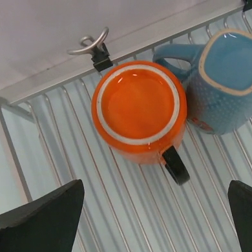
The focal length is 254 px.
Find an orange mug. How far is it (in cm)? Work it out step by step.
Pixel: (138, 110)
Edges: (95, 125), (184, 121)
Size in pixels = sqrt((184 - 95)**2 + (125 - 121)**2) = 89 px
Real size ~ 7.5 cm
Distance = focal length * real size / size in pixels = 254 * 7.5 / 89 = 21.4 cm
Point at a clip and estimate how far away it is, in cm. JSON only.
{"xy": [93, 48], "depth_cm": 24.2}
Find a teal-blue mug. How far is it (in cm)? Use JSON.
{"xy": [232, 73], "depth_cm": 19.3}
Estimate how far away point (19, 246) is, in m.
0.083
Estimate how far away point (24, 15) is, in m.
0.255
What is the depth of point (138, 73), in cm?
21.7
